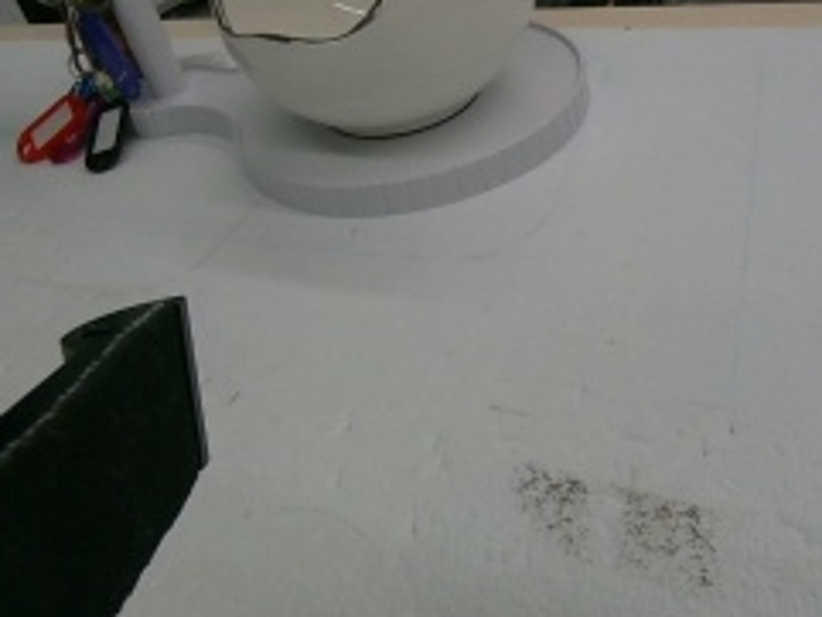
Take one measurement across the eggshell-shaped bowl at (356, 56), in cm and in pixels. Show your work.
Real size: about 12.8 cm
Edges: (216, 11), (530, 11)
Apparent size = 530 - 216 = 314 px
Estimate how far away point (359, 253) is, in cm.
28.4
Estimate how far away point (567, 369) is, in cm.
22.4
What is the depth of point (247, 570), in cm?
19.0
